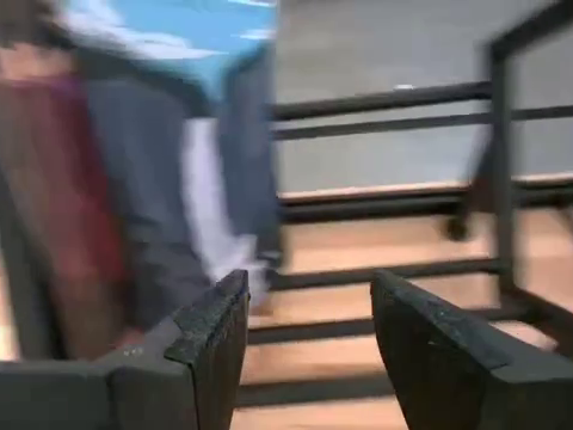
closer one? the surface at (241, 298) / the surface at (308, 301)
The surface at (241, 298).

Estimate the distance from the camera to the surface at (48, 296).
17.6 centimetres.

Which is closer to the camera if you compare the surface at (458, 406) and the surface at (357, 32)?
The surface at (458, 406).

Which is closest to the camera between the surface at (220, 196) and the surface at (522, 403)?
The surface at (522, 403).

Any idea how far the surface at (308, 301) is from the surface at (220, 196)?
16.2 centimetres.

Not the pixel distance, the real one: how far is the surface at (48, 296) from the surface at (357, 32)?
233.0 centimetres.

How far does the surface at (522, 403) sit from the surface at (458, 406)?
1.4 centimetres.

